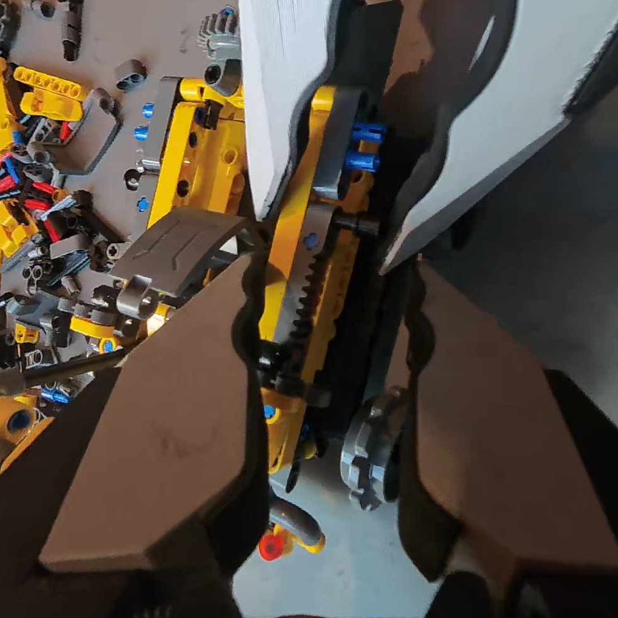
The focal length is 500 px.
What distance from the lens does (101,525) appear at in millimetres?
68

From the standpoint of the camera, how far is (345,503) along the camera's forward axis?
0.608 ft

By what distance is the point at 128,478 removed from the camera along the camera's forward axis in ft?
0.24

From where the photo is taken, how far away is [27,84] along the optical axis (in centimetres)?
28.1

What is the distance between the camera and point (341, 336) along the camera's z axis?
0.527ft

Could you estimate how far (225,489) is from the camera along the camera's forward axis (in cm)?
7.1

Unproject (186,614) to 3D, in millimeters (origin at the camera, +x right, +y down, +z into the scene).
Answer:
(-14, 35, 58)

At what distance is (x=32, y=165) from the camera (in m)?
0.28

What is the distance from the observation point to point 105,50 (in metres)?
0.27

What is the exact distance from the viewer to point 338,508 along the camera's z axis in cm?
18.6
